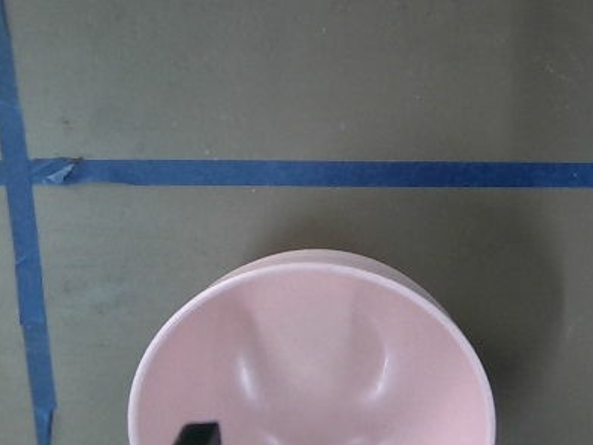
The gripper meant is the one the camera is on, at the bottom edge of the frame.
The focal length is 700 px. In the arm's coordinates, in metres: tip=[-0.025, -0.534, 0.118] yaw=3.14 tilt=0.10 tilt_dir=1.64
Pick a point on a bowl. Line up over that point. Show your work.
Bowl: at (343, 388)
Where the gripper would land: (409, 273)
Error right in the picture ≈ -0.027 m
Error up in the picture ≈ -0.046 m
Picture right, in the arm's axes = (cos(yaw), sin(yaw)) = (cos(3.14), sin(3.14)) = (-1.000, 0.002)
Picture up, in the arm's axes = (-sin(yaw), cos(yaw)) = (-0.002, -1.000)
Move = error right · picture right + error up · picture up = -0.027 · (-1.000, 0.002) + (-0.046) · (-0.002, -1.000) = (0.027, 0.046) m
Target = tip + move = (-0.025, -0.534) + (0.027, 0.046) = (0.002, -0.488) m
Distance to move = √(0.027² + 0.046²) = 0.053 m
Already lined up (within 0.02 m)? 0.053 ≥ 0.02, so no
